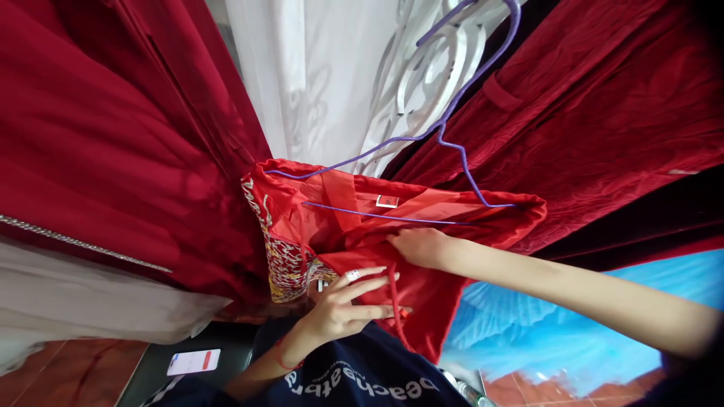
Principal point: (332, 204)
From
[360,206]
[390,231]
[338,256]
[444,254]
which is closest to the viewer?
[444,254]

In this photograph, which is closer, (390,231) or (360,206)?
(360,206)

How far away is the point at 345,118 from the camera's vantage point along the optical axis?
520mm

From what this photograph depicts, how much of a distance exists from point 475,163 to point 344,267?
0.952ft

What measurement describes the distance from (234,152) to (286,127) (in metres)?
0.19

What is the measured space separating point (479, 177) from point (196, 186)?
1.572 ft

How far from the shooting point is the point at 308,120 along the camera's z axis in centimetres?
51.5

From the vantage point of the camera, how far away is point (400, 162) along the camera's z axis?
508mm

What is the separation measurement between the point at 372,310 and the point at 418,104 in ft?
1.19

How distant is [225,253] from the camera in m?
0.53

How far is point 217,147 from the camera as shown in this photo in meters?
0.29

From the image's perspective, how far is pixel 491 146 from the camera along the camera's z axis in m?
0.25

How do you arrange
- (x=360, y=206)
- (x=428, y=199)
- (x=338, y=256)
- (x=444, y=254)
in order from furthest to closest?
(x=338, y=256) > (x=360, y=206) > (x=428, y=199) > (x=444, y=254)

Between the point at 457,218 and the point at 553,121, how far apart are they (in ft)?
0.66

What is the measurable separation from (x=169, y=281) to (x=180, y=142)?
1.690ft

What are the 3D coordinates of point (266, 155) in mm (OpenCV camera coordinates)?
(-170, -168, 460)

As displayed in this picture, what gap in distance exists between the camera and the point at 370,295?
227mm

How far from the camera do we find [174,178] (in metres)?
0.26

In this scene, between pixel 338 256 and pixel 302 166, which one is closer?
pixel 302 166

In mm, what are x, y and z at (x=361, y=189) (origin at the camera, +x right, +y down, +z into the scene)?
(40, -27, 246)

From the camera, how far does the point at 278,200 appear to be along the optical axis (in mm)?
211

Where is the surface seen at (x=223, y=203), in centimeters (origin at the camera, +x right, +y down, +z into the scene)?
(-22.0, -0.3, 36.1)
